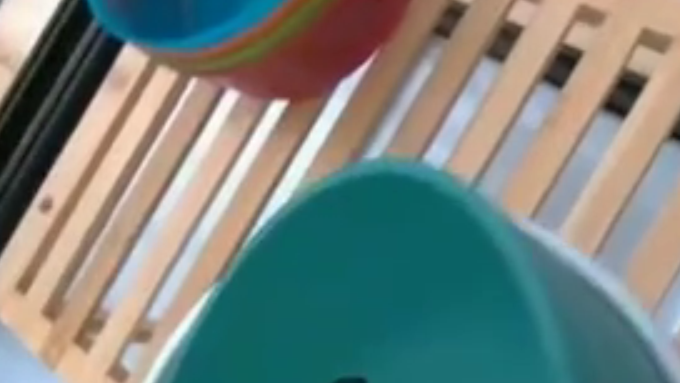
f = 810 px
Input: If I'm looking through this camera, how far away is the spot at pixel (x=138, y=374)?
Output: 35 cm
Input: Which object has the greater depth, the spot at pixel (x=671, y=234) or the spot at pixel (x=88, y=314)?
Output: The spot at pixel (x=88, y=314)
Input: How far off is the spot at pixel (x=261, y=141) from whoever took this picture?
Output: 39 cm
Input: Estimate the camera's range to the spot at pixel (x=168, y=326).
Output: 35 cm
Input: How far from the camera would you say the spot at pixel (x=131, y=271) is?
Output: 41 cm
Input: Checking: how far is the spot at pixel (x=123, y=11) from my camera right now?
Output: 33 cm
